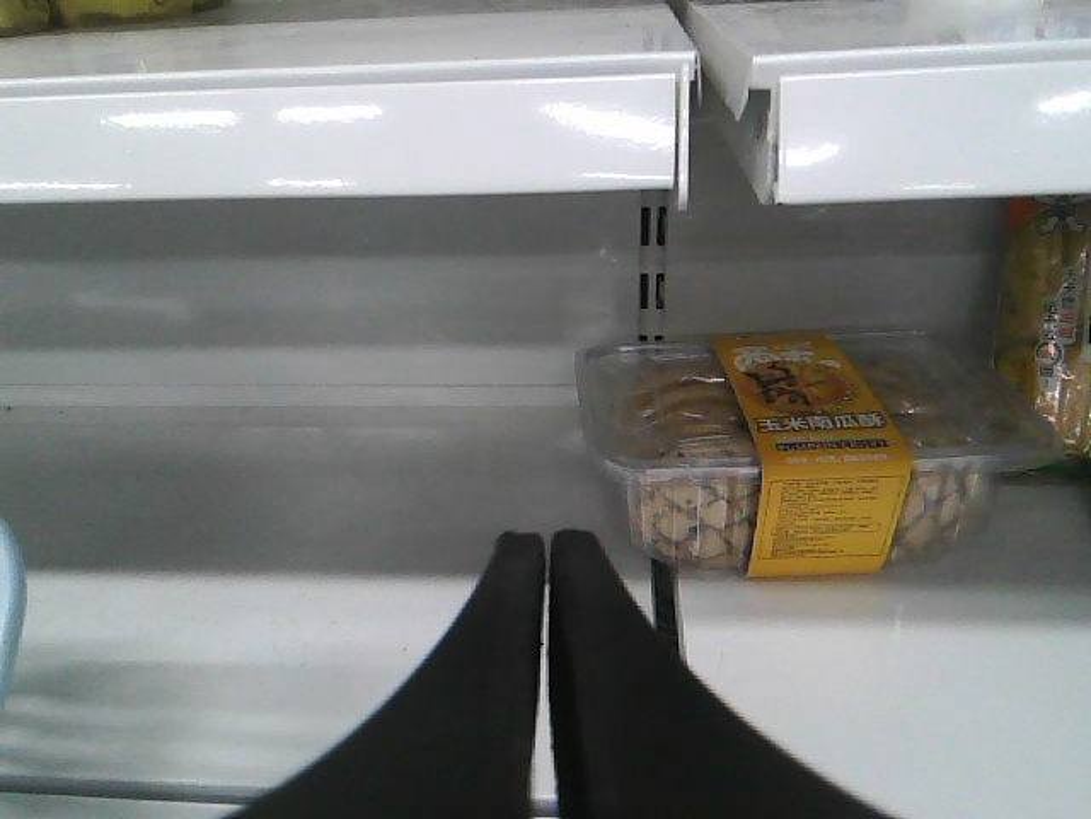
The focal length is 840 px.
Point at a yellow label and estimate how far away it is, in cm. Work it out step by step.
Pixel: (831, 447)
Edges: (761, 459), (901, 438)
Size in the image = √((901 - 761)² + (459 - 438)²) = 142 px
True size ≈ 7.0 cm
Depth = focal length · true size / size in the image = 840 · 7.0 / 142 = 41.4 cm
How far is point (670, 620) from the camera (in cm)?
44.3
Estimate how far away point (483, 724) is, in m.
0.071
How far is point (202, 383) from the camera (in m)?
0.674
